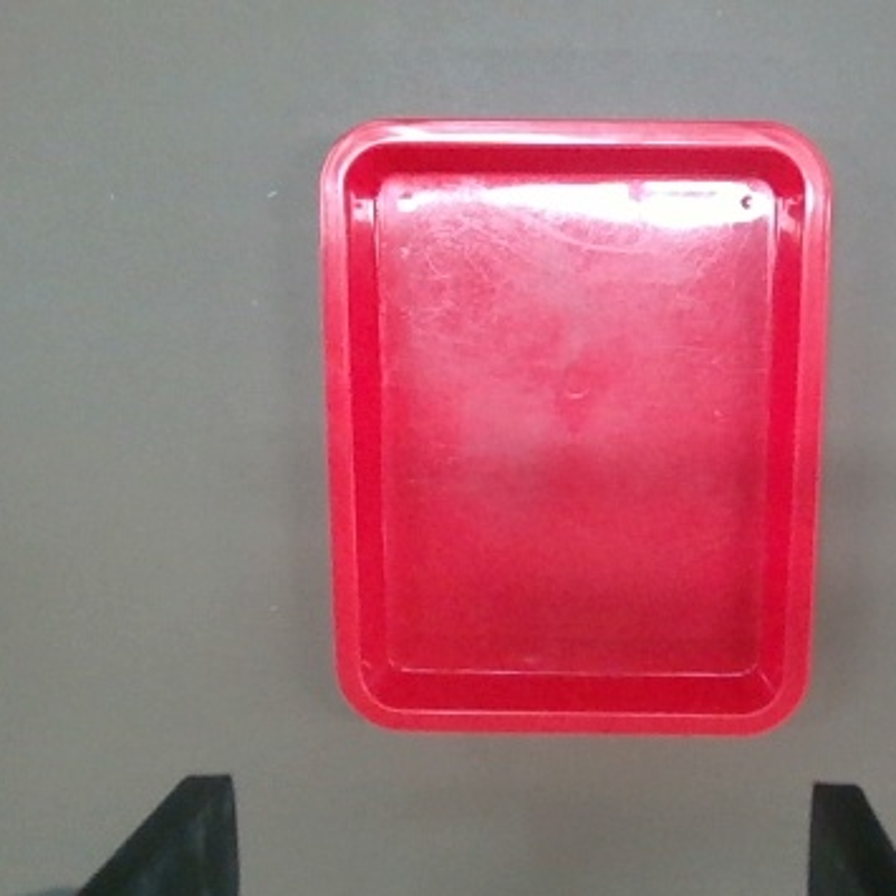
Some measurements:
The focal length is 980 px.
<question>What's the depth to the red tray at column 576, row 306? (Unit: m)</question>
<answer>0.541</answer>
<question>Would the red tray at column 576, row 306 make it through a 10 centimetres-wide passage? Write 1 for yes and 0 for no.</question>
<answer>0</answer>
